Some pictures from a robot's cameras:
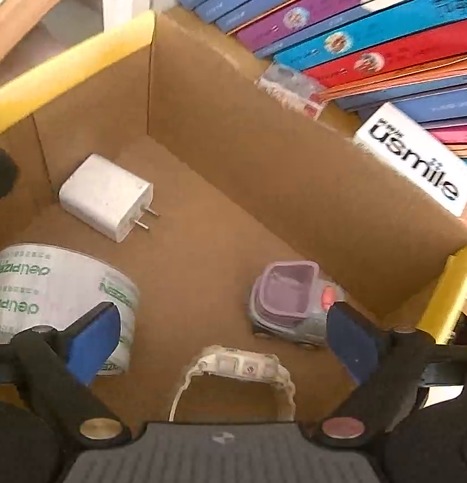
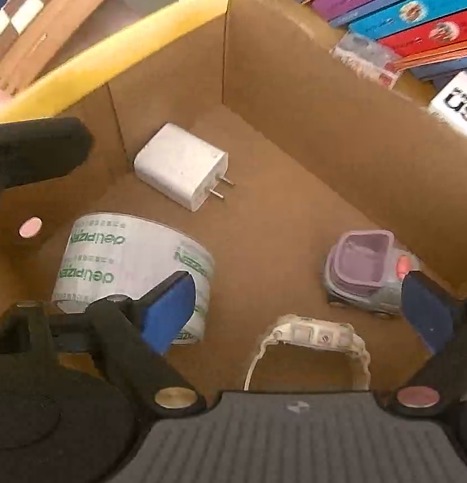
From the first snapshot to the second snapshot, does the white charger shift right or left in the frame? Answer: right
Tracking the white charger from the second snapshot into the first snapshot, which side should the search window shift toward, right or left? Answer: left
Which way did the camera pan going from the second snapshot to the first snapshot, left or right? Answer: right
